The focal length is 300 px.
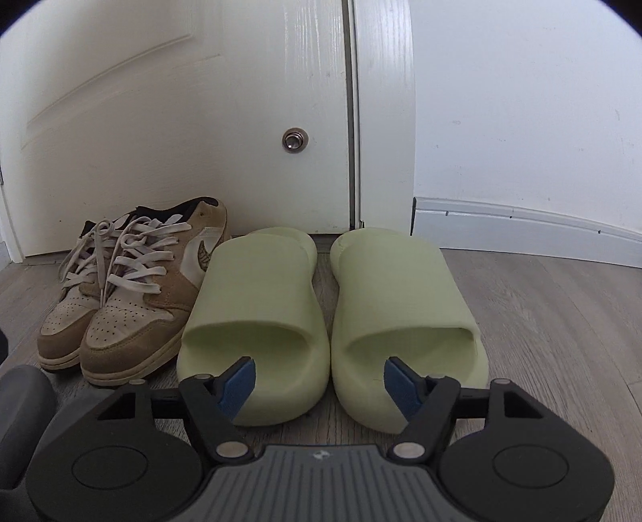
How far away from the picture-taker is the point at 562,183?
293 mm

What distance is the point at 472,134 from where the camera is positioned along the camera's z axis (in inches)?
11.38

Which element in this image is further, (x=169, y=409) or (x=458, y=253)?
(x=458, y=253)

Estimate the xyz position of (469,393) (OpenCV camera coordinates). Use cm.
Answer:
(4.7, 3.1, 8.1)

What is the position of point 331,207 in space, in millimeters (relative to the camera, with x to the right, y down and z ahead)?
(16, -107, 366)

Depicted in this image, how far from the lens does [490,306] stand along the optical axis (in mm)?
270

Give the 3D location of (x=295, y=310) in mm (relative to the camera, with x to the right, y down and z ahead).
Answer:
(-15, 11, 196)

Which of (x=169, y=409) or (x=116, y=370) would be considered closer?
(x=169, y=409)

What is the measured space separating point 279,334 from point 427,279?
0.352ft

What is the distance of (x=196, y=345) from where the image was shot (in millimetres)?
199

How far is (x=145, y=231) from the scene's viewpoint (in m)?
0.253

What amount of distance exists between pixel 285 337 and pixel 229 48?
1.088 ft

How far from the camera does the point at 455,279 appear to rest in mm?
313

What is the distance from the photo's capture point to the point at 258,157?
33.5cm

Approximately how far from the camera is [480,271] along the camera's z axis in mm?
323

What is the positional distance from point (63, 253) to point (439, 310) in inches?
26.39

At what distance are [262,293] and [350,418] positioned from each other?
10.1 centimetres

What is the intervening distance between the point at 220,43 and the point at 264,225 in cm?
25.1

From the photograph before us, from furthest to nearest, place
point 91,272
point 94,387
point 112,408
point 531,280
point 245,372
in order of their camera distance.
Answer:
point 531,280
point 91,272
point 94,387
point 245,372
point 112,408

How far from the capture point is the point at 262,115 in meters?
0.305

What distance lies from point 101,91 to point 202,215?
30.1 centimetres

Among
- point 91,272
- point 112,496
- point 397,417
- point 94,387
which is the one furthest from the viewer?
point 91,272

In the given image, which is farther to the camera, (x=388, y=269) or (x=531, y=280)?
(x=531, y=280)
